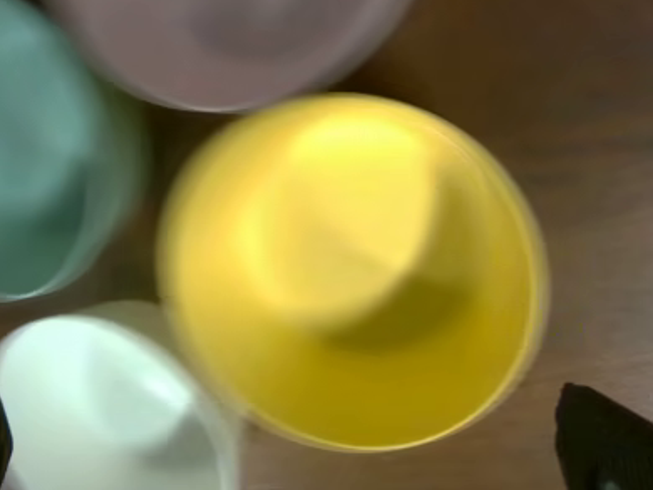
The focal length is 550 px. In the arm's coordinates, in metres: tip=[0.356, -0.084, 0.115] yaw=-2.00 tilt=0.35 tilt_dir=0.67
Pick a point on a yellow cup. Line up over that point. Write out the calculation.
Yellow cup: at (354, 278)
Spot straight below the gripper: (370, 228)
Offset right in the image ≈ -0.006 m
Offset up in the image ≈ -0.021 m
Image right, in the arm's axes = (cos(yaw), sin(yaw)) = (cos(-2.00), sin(-2.00)) = (-0.416, -0.909)
Image up, in the arm's axes = (-sin(yaw), cos(yaw)) = (0.909, -0.416)
Move = offset right × image right + offset up × image up = -0.006 × (-0.416, -0.909) + (-0.021) × (0.909, -0.416) = (-0.017, 0.014) m
Goal = tip + move = (0.356, -0.084) + (-0.017, 0.014) = (0.339, -0.070) m
Distance to move = √((-0.017)² + 0.014²) = 0.022 m
Lined up already (within 0.02 m)? 0.022 ≥ 0.02, so no
